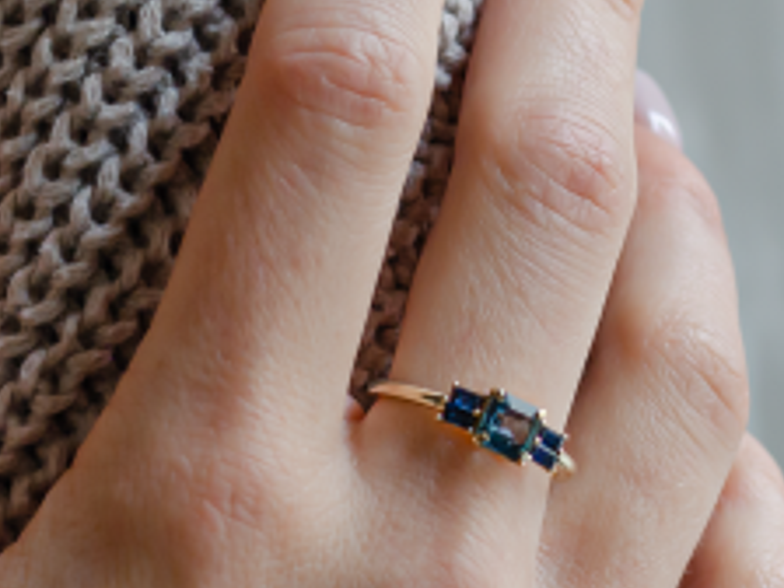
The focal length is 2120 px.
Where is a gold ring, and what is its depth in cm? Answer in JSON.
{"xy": [491, 421], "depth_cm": 18.9}
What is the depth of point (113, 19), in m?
0.194
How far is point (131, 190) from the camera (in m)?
0.194
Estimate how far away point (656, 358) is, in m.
0.208
